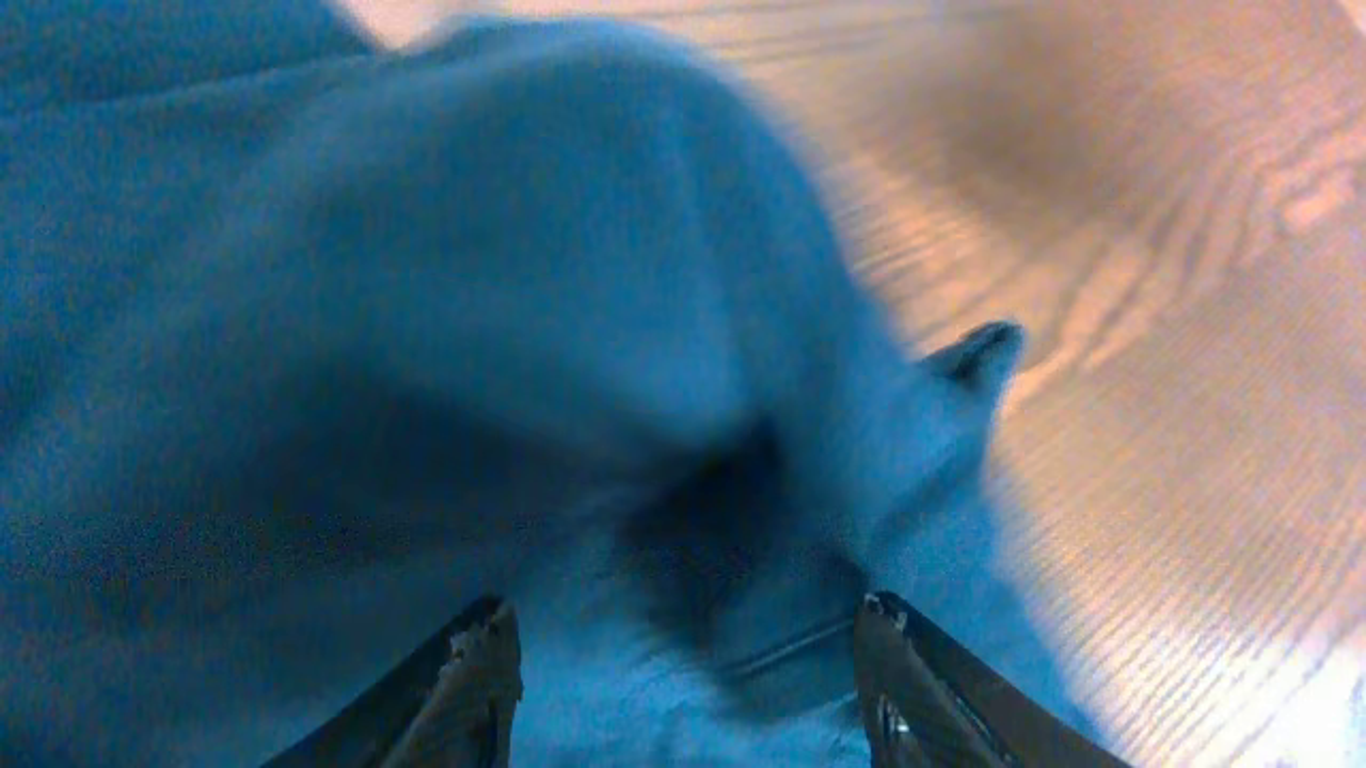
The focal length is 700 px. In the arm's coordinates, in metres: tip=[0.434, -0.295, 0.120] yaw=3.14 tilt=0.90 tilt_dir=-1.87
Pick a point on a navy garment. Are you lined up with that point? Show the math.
Navy garment: pixel (449, 342)
Going straight down, the gripper lands at: (536, 649)
Error right in the picture ≈ -0.037 m
Error up in the picture ≈ 0.087 m
Picture right, in the arm's axes = (cos(yaw), sin(yaw)) = (cos(3.14), sin(3.14)) = (-1.000, 0.002)
Picture up, in the arm's axes = (-sin(yaw), cos(yaw)) = (-0.002, -1.000)
Move = error right × picture right + error up × picture up = -0.037 × (-1.000, 0.002) + 0.087 × (-0.002, -1.000) = (0.037, -0.087) m
New position = tip + move = (0.434, -0.295) + (0.037, -0.087) = (0.471, -0.382) m
Length of the move = √(0.037² + (-0.087)²) = 0.095 m
Lined up (within 0.02 m)? 0.095 ≥ 0.02, so no
